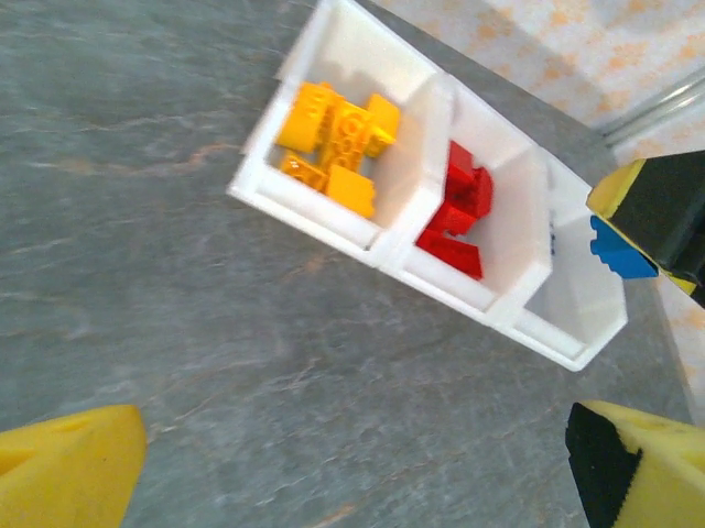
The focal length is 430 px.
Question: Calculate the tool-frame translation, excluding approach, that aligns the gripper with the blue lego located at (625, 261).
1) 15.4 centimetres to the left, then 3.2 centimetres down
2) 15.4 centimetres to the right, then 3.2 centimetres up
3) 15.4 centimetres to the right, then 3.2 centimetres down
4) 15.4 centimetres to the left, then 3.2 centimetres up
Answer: 3

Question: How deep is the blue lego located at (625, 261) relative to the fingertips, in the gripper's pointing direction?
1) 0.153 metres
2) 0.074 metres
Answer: 1

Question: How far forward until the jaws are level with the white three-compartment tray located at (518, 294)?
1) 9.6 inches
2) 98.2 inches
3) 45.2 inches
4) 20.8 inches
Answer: 1

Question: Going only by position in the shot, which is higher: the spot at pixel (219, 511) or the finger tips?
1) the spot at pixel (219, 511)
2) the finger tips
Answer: 2

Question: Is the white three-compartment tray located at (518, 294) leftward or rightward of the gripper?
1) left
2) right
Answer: 2

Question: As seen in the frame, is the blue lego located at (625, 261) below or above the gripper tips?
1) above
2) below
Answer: 1

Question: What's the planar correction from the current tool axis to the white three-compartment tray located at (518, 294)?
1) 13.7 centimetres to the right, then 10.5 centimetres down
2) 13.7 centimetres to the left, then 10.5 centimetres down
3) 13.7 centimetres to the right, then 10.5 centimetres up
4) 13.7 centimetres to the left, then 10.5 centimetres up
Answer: 1

